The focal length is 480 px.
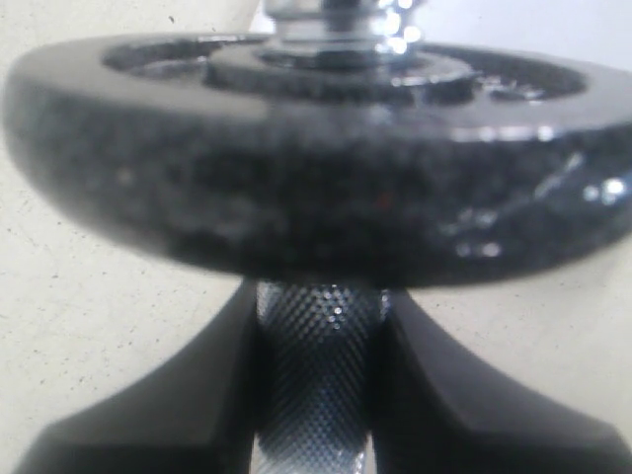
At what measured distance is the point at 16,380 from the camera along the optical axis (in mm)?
186

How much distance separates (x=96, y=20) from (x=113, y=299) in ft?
0.39

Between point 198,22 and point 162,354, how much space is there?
140mm

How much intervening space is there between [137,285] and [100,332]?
2.2 centimetres

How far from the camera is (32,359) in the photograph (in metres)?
0.19

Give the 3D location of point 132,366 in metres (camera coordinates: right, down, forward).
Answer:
(-0.070, 0.059, 0.189)

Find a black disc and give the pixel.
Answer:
(316, 189)

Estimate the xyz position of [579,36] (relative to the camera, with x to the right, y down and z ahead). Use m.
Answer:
(0.121, -0.082, 0.224)

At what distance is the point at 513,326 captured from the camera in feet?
0.68

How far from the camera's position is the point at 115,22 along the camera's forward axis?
209 mm

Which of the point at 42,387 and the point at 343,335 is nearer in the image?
the point at 343,335

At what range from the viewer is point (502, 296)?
8.14 inches

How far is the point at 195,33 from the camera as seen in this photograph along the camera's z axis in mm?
200

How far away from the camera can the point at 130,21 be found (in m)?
0.21

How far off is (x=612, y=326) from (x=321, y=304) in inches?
6.94

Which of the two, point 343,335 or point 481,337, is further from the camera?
point 481,337

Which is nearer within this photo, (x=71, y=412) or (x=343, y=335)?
(x=343, y=335)

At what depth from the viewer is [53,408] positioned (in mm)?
186
